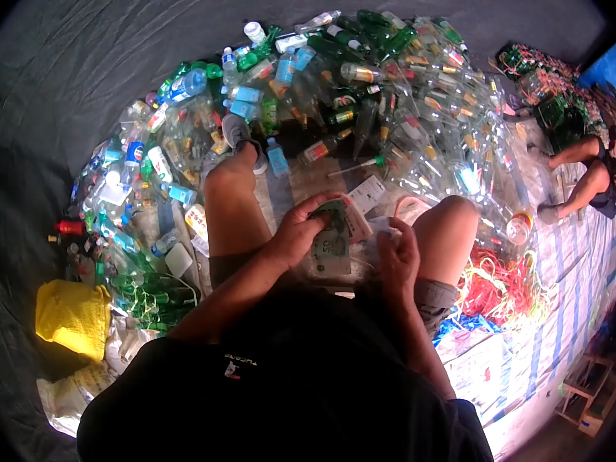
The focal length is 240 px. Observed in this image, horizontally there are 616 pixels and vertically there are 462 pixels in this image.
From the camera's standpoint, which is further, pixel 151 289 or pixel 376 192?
pixel 376 192

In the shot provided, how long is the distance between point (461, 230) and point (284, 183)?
689 mm

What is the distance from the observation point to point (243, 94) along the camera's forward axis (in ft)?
2.606

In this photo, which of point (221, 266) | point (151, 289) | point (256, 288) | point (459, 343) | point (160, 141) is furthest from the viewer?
point (160, 141)

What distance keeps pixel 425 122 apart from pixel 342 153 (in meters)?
0.390

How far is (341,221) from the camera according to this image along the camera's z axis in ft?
1.298

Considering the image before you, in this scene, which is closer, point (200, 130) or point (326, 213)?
point (326, 213)

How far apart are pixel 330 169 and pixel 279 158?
0.206 meters

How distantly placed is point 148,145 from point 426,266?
117.6 cm

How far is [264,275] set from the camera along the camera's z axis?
381mm

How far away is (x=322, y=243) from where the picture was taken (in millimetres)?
418

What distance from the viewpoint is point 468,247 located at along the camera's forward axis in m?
0.383

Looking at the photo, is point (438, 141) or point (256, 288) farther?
point (438, 141)

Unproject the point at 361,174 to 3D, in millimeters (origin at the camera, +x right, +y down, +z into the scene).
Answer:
(217, -225, 921)

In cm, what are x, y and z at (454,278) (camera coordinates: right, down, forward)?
(28.5, 9.5, 39.2)

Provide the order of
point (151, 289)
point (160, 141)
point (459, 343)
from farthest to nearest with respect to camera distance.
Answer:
point (160, 141), point (459, 343), point (151, 289)

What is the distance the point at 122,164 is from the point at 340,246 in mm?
1014

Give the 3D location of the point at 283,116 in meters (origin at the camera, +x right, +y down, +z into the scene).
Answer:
(-0.106, -0.504, 0.956)

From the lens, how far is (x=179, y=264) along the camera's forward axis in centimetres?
87.1

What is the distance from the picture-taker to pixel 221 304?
35.6cm

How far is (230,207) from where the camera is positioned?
0.433 meters

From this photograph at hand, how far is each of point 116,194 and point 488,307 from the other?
5.500 feet

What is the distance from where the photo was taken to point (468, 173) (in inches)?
29.84
